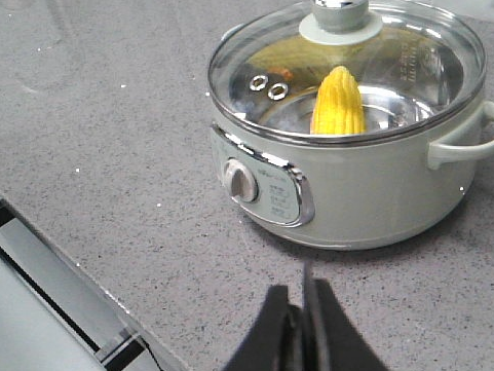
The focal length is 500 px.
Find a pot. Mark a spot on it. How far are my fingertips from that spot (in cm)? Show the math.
Where the fingertips would meet: pixel (303, 322), depth ≈ 11.7 cm
Pot: pixel (370, 187), depth ≈ 38.2 cm
Forward = object depth - fingertip depth = 38.2 - 11.7 = 26.5 cm
Right of the fingertips ≈ 5.7 cm
Down from the fingertips ≈ -2.9 cm
Total distance = sqrt(forward^2 + right^2 + down^2) = sqrt(26.5^2 + 5.7^2 + (-2.9)^2) = 27.3 cm
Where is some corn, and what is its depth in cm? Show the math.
Location: (338, 115)
Edge pixels: (316, 100), (361, 100)
Span in the image = 361 - 316 = 45 px
Physical span ≈ 4.2 cm
Depth = focal length * physical span / span in the image = 500 * 4.2 / 45 = 46.7 cm
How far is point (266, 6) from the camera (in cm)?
86.6
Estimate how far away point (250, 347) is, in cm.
8.5
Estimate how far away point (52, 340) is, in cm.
147.2
